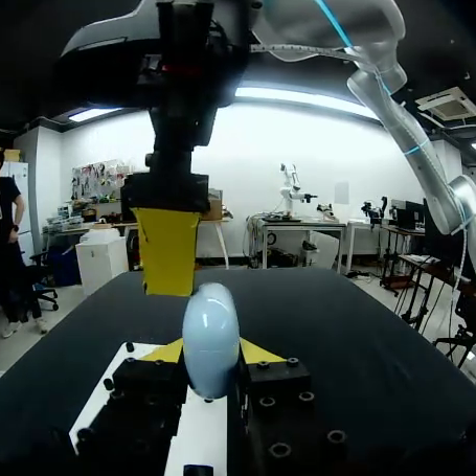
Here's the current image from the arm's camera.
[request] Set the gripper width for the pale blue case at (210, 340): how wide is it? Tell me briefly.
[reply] Looks like 2.4 cm.
